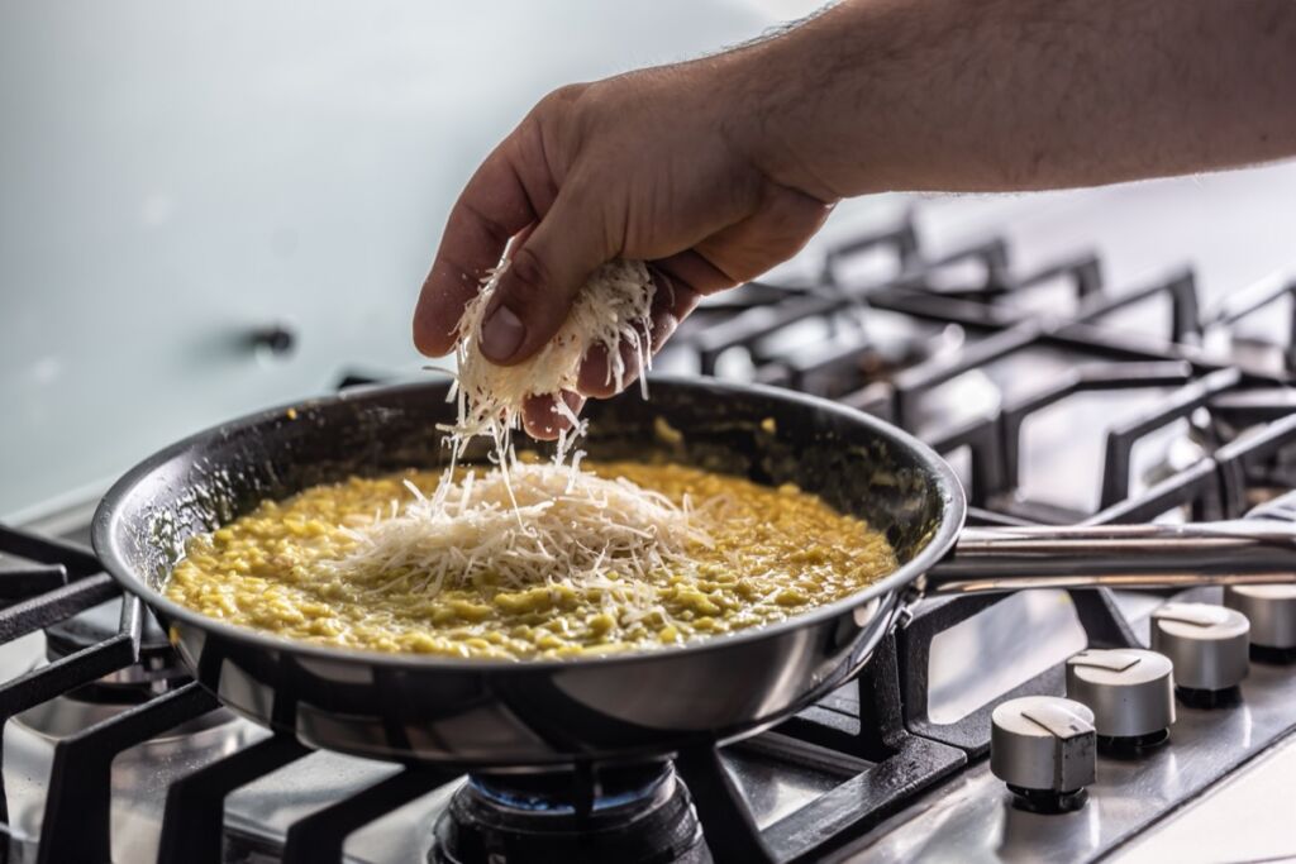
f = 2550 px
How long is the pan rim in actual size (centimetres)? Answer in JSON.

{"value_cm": 27.5}

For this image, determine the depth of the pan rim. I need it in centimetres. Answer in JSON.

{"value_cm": 76.4}

